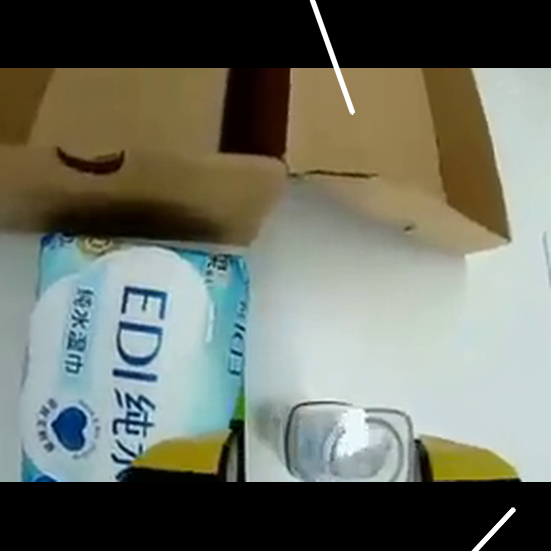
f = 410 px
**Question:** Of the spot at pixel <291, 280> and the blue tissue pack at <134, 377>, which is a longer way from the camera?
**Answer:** The spot at pixel <291, 280>.

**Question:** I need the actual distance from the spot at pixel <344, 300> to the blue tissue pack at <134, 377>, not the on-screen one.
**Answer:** Approximately 13.5 centimetres.

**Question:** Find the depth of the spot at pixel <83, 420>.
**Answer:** Approximately 13.4 centimetres.

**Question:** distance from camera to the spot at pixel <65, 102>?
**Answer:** Approximately 23.2 centimetres.

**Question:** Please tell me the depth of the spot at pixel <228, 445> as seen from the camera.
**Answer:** Approximately 9.9 centimetres.

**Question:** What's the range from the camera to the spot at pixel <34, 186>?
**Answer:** Approximately 15.8 centimetres.

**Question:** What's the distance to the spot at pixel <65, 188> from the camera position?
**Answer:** Approximately 16.1 centimetres.

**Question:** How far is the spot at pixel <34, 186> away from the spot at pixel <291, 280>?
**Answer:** Approximately 14.7 centimetres.

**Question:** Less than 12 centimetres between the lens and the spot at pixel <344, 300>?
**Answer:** No.

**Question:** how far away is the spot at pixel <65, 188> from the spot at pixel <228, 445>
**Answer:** Approximately 12.8 centimetres.

